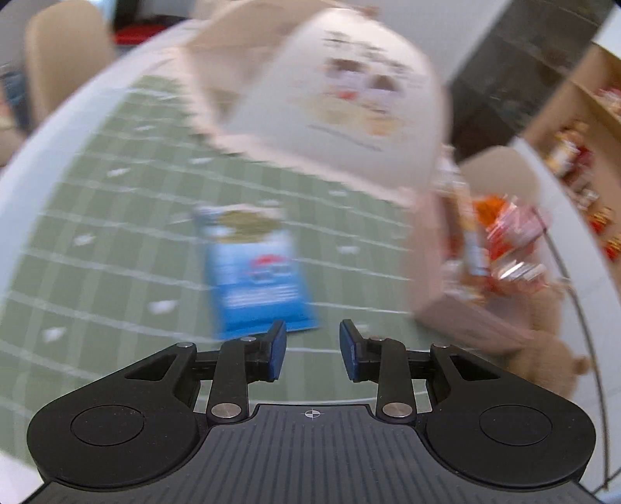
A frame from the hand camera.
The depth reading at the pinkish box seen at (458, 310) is 30.2 cm.
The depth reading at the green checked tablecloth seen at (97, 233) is 22.8 cm.
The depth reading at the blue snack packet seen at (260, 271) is 27.0 cm.
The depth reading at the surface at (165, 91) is 39.6 cm.
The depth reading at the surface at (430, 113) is 42.6 cm.
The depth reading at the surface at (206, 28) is 47.3 cm.
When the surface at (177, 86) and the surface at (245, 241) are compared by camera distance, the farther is the surface at (177, 86).
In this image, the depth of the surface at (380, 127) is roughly 41.8 cm.
